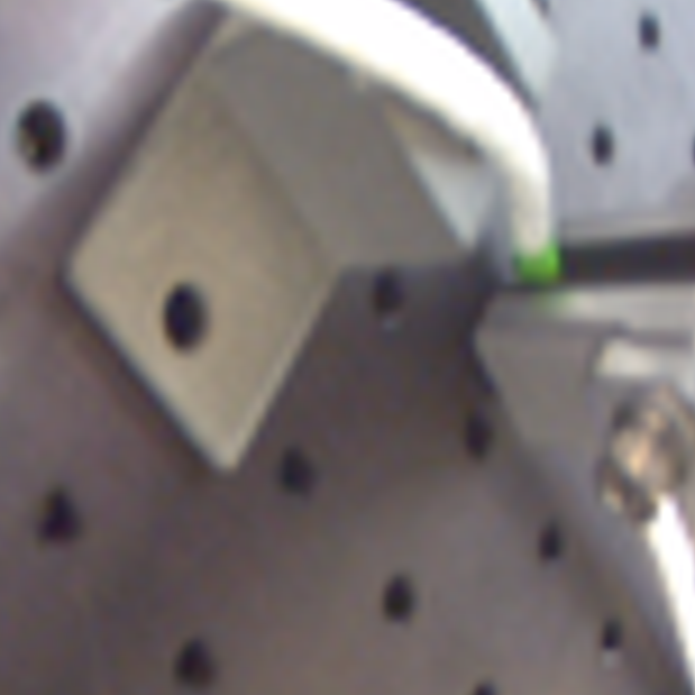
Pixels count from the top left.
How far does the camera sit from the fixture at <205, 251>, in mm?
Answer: 121 mm
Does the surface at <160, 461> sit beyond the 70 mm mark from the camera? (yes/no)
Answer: yes
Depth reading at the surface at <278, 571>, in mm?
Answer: 133 mm
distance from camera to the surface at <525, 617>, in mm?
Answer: 164 mm
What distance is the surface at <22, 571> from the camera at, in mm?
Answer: 111 mm
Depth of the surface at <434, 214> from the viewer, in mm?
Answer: 113 mm
